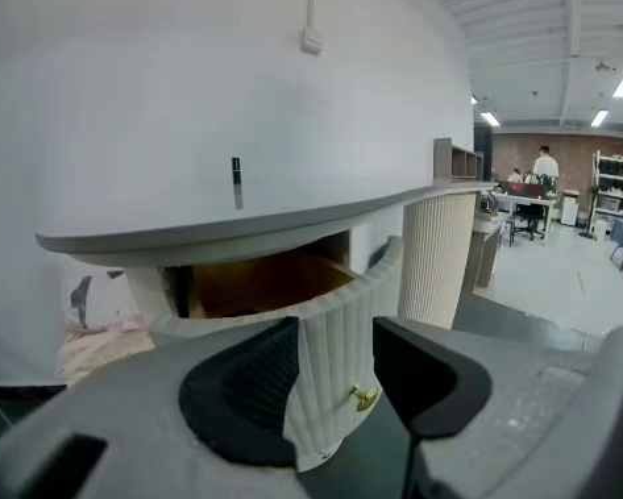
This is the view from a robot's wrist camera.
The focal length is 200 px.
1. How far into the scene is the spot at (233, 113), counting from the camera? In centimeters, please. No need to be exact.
55 cm
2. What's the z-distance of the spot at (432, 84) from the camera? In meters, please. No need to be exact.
0.98 m
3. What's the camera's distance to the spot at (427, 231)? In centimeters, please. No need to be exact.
64 cm
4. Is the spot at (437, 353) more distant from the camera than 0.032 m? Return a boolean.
true
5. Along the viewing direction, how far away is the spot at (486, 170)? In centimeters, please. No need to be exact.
170 cm
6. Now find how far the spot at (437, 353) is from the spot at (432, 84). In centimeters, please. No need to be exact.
173 cm
